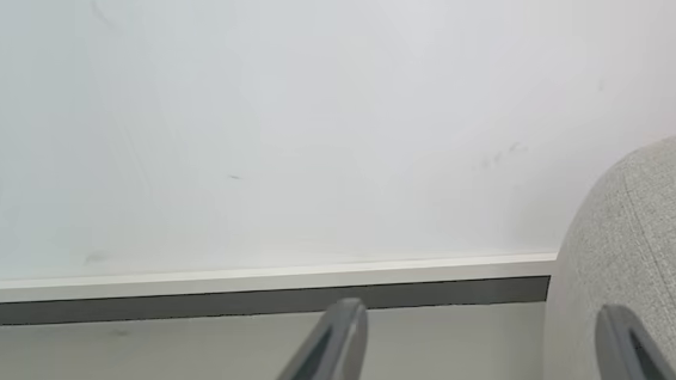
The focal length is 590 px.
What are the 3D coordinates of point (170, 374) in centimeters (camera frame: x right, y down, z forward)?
(-19.9, 22.1, 73.0)

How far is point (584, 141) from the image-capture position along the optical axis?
1.936ft

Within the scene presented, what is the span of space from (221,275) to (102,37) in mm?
285

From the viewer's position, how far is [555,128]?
0.590 metres

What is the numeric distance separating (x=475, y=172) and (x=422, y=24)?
16.3 centimetres

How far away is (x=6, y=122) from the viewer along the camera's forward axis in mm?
712

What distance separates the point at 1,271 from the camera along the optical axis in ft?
2.701

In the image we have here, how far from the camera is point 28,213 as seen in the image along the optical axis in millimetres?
769

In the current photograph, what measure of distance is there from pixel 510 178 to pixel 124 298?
50.5cm

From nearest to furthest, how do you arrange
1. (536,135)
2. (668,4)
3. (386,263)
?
(668,4), (536,135), (386,263)

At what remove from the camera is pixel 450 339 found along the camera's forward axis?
68.2cm

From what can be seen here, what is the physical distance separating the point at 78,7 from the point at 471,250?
45.8cm

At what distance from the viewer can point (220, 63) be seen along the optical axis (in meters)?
0.632

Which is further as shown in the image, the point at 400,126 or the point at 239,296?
the point at 239,296

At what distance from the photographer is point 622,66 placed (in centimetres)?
54.7

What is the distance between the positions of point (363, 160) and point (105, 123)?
26.7 cm

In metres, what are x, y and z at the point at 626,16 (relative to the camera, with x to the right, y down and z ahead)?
(0.266, -0.167, 0.524)

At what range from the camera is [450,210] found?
66.4 cm

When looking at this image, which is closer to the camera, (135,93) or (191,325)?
(135,93)

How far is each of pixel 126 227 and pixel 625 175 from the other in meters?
0.594

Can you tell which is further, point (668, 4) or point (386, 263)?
point (386, 263)

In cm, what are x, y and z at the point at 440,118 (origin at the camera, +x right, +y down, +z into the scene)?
(10.4, -7.4, 61.2)

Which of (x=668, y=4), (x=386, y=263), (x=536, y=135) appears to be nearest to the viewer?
(x=668, y=4)
